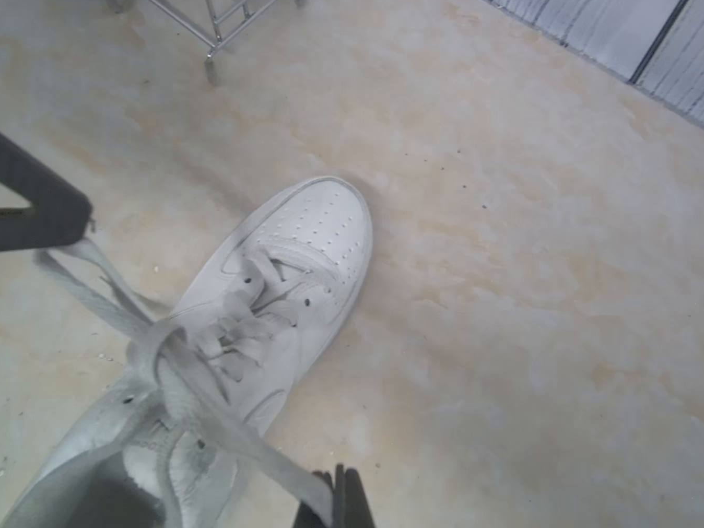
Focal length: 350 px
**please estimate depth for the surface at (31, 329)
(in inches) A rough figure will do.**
9 in

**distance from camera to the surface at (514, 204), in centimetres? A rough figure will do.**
31 cm

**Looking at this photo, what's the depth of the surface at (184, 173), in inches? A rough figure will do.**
11 in

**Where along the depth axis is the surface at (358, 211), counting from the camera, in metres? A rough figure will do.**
0.23 m

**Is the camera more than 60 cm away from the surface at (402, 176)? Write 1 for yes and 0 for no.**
0

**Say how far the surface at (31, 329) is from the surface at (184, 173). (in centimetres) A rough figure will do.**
14 cm

